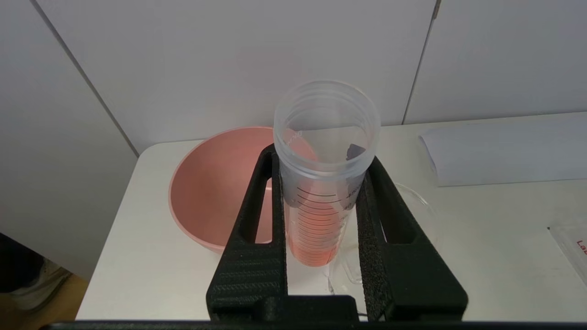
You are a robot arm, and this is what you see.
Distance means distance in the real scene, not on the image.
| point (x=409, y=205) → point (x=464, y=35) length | 20.4 centimeters |
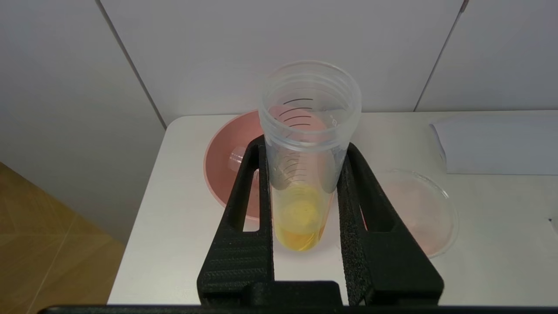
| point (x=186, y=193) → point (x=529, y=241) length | 40.4 centimeters |
